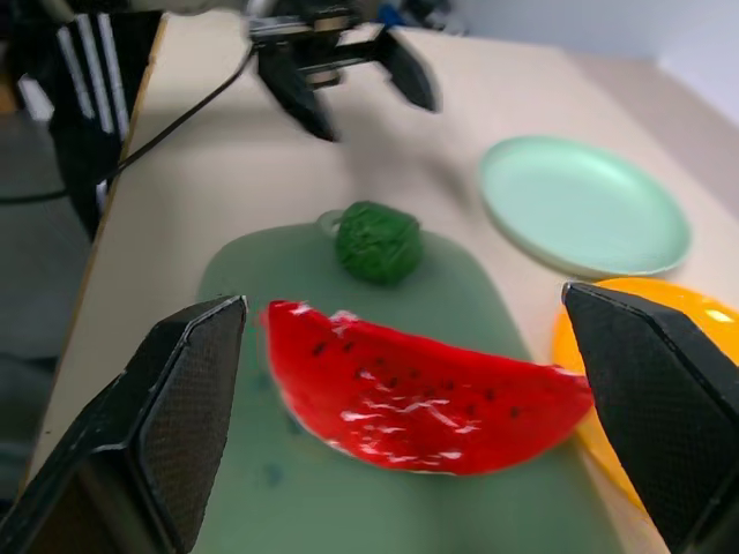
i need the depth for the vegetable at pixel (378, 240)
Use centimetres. 28.7
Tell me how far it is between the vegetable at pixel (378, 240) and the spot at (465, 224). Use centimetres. 12.4
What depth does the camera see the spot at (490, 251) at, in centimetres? 36.5
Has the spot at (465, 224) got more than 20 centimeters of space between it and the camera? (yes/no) Yes
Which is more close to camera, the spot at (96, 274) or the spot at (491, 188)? spot at (96, 274)
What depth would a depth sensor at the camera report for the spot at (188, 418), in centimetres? 6.8
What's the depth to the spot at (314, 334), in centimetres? 19.0
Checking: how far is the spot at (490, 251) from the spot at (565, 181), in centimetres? 14.7
